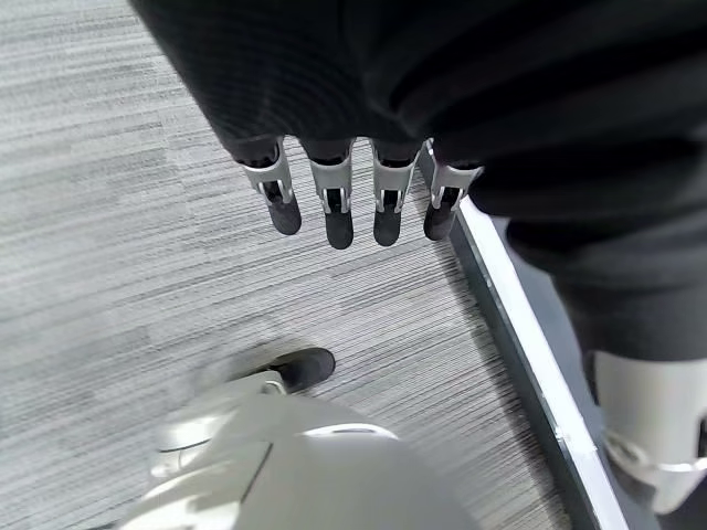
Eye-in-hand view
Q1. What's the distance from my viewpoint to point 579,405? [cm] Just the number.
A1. 48.9

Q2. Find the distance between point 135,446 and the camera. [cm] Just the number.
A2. 48.3

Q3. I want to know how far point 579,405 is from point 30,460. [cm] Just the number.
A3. 75.2

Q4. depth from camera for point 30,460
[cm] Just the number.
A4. 45.5

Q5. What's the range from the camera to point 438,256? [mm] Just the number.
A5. 625

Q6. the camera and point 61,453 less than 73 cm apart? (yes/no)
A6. yes

